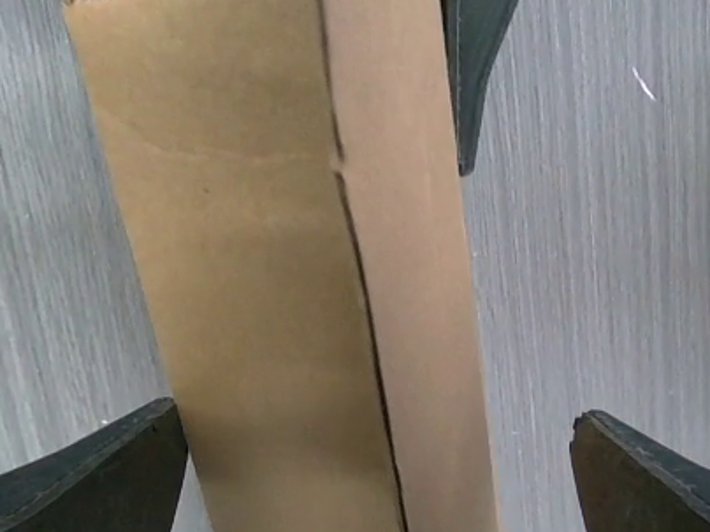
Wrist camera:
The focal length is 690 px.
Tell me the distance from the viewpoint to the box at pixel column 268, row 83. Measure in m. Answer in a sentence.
Looking through the camera, the box at pixel column 268, row 83 is about 0.103 meters away.
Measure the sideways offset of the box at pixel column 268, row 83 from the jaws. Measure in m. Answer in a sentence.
Seen from the wrist camera, the box at pixel column 268, row 83 is offset from the fingertips by 0.015 meters left.
